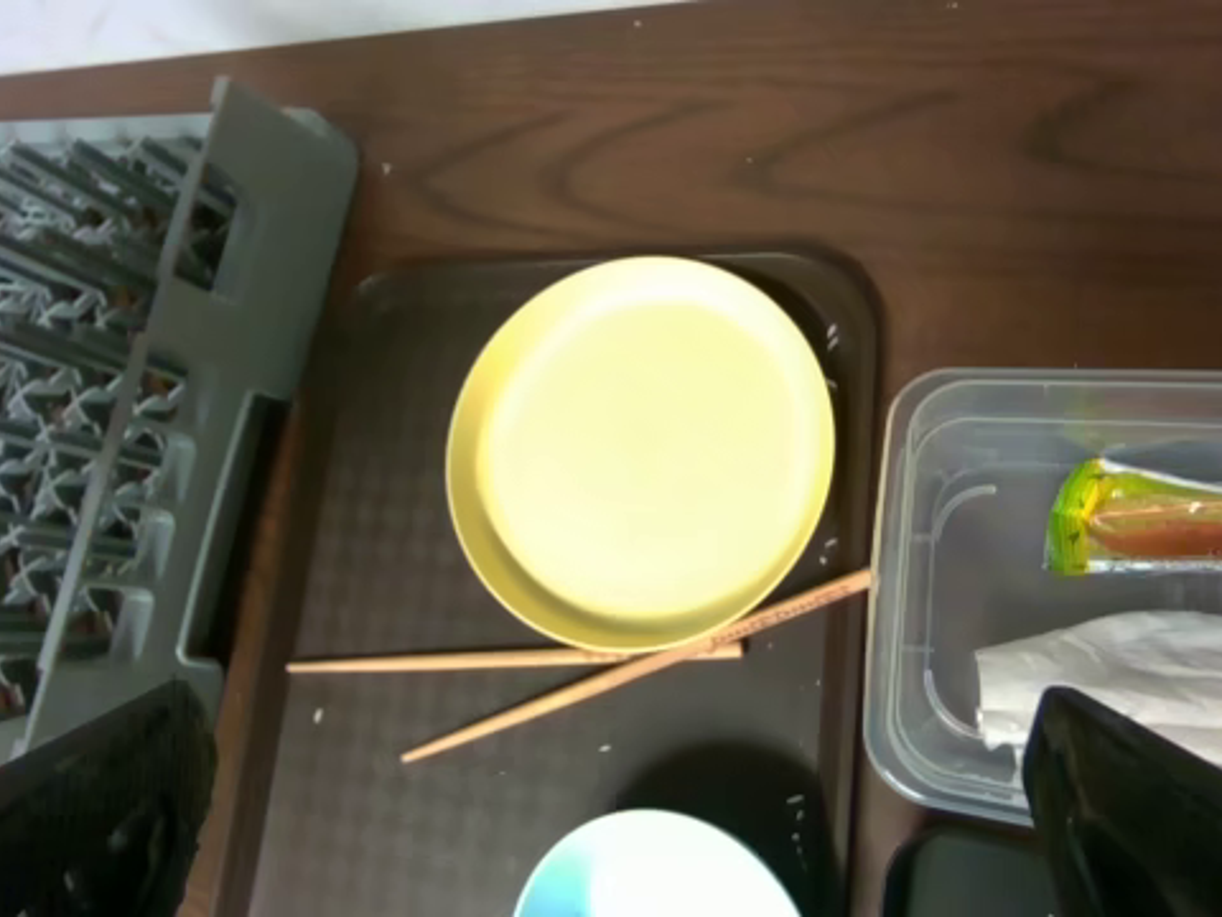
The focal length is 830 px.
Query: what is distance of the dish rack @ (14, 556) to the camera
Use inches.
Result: 20.0 in
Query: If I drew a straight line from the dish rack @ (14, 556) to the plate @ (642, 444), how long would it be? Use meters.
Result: 0.407 m
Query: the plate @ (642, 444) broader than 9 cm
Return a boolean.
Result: true
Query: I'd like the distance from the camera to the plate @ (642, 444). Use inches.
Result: 15.6 in
